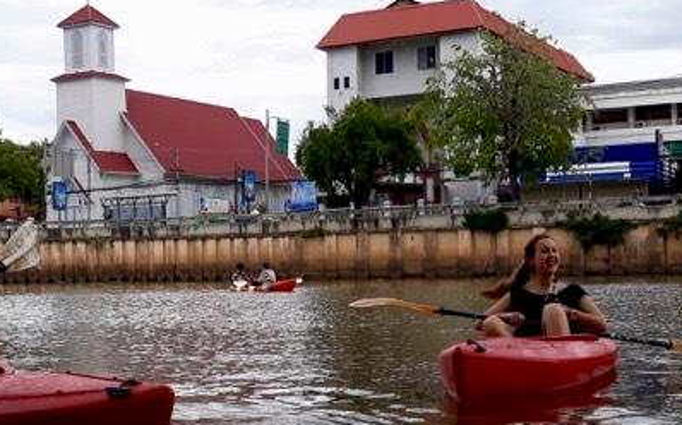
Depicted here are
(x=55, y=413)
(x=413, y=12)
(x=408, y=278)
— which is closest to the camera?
(x=55, y=413)

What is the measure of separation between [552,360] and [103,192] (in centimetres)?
5903

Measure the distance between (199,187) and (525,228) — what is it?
29395mm

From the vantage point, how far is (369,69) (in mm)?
68982

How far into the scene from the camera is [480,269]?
4454 cm

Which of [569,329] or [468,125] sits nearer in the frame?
[569,329]

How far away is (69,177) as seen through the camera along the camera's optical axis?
6723cm

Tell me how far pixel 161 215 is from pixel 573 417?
55993 millimetres

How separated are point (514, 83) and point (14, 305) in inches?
969

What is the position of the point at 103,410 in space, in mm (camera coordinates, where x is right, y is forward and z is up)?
(-1541, 7311, -1285)

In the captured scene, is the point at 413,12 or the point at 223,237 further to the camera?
the point at 413,12

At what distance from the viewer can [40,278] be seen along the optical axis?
5556 cm

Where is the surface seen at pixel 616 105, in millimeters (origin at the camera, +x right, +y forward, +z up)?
(15358, 66383, 5953)

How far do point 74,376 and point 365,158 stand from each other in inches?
1975

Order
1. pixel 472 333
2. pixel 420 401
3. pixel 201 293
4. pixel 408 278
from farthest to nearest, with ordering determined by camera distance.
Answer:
pixel 408 278, pixel 201 293, pixel 472 333, pixel 420 401

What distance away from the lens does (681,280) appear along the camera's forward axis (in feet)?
125

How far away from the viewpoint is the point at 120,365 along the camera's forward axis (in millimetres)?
14119

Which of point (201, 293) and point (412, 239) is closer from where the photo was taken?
point (201, 293)

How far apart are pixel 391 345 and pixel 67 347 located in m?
5.07

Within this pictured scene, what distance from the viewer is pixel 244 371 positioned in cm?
1321

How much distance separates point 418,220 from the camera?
46490 millimetres

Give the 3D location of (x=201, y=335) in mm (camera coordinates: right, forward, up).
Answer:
(-2355, 19185, -2065)

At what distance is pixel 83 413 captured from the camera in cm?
731
